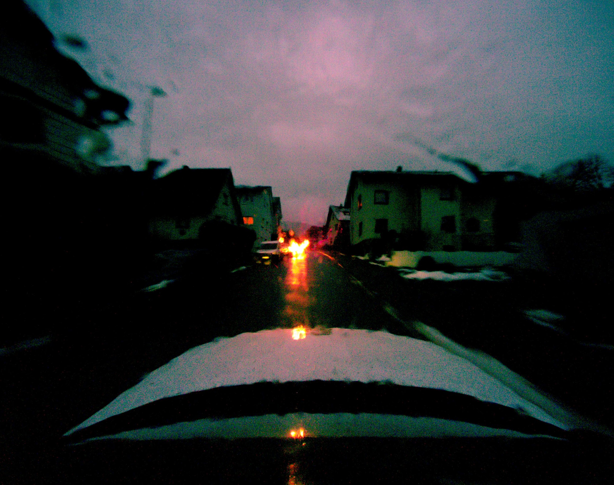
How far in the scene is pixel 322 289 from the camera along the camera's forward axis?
7507 mm

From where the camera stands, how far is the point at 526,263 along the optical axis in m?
9.66

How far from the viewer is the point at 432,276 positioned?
8.86 meters

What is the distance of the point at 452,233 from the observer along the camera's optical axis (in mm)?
20106

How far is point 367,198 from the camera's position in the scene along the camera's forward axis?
2213 cm

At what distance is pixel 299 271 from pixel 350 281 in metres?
3.89

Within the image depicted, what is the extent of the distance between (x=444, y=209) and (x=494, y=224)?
5.74 meters

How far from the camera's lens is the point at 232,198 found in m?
23.4

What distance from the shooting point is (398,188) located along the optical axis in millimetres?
22097

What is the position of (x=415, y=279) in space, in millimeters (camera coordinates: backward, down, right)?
(-8320, 1369, 3776)

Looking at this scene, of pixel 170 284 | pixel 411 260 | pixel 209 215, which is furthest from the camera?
pixel 209 215

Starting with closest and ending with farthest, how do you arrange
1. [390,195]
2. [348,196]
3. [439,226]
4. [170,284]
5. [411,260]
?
[170,284] → [411,260] → [439,226] → [390,195] → [348,196]

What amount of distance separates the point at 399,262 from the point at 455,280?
5002 millimetres

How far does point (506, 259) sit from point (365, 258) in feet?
29.4

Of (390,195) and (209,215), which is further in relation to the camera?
(390,195)

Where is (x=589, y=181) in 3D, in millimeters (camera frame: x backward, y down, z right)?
(-47293, -12141, 57148)

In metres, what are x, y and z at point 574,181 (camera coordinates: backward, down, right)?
(-55.09, -14.16, 62.99)

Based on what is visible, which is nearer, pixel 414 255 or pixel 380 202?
pixel 414 255

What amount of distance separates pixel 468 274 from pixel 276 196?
58.0 metres

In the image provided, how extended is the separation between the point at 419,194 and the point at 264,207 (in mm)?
21612

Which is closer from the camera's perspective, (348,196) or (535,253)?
(535,253)

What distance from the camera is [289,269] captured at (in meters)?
13.1

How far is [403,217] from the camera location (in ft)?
69.7
